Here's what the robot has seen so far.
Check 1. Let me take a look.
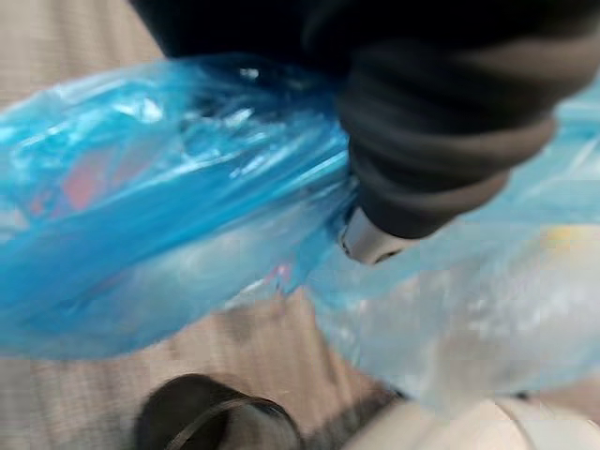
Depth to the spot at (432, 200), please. Its depth is about 0.064 meters.
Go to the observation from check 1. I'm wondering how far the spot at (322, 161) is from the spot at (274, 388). Best guess: 0.701 meters.
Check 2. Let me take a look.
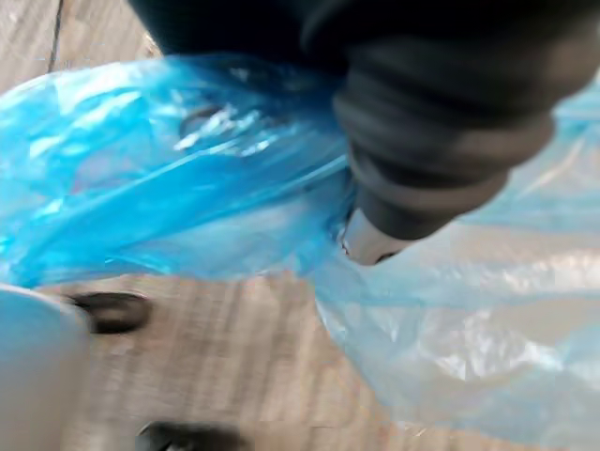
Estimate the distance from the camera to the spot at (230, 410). Approximately 0.531 meters.
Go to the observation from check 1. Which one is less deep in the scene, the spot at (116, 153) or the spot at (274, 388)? Pretty sure it's the spot at (116, 153).
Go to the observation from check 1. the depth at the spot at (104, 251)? 0.084 meters.
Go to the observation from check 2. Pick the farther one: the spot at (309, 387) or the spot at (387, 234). The spot at (309, 387) is deeper.
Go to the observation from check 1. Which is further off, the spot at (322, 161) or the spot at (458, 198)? The spot at (322, 161), it's more distant.
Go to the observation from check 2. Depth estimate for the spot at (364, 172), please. I'd say 0.072 meters.
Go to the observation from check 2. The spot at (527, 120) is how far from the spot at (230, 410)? They're about 0.623 meters apart.
